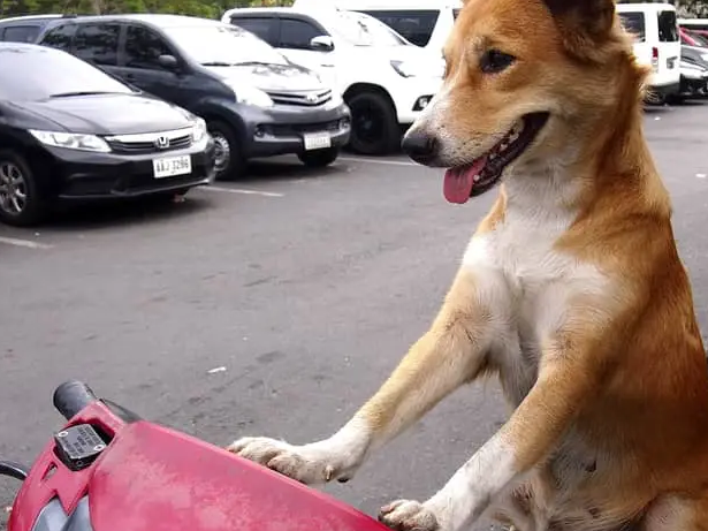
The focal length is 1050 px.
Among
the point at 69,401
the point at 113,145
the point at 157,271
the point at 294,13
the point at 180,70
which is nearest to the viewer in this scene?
the point at 69,401

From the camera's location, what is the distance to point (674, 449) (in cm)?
195

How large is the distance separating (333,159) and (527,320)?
11.0 meters

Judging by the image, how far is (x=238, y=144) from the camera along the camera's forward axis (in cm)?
1167

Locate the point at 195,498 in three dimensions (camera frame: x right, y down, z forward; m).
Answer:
(-0.19, 0.28, 1.26)

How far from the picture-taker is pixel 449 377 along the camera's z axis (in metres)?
2.04

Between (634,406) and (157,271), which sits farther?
(157,271)

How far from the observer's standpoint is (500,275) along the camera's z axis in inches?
79.4

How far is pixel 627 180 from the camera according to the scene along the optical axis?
2.01 metres

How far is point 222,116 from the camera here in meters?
11.8

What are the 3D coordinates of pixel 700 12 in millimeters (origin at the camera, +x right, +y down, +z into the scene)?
(12747, -9312, 38359)

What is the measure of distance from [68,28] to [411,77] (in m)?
4.41

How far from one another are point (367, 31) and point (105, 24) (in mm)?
3784

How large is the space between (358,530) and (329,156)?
11625mm

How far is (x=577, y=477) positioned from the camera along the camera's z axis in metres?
1.99

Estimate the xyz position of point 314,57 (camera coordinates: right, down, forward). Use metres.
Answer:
(-0.53, -2.88, 14.74)

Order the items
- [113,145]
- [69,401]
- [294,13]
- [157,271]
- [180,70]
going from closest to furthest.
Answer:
1. [69,401]
2. [157,271]
3. [113,145]
4. [180,70]
5. [294,13]

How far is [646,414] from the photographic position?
6.31 feet

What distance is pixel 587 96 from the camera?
79.0 inches

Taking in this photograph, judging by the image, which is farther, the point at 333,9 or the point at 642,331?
the point at 333,9

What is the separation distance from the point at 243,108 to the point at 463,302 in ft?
32.3

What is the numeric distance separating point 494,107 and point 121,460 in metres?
1.03

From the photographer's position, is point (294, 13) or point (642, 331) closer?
point (642, 331)
